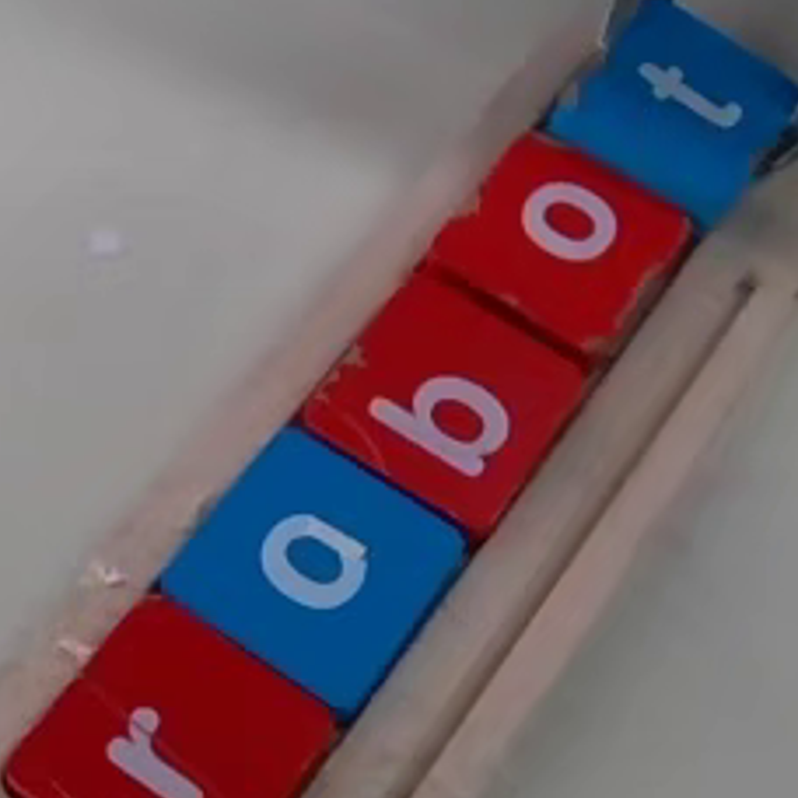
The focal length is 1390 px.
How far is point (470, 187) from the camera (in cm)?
21.8
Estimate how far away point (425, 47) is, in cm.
22.8
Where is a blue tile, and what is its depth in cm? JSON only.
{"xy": [320, 565], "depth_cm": 18.7}
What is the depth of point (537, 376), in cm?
20.2
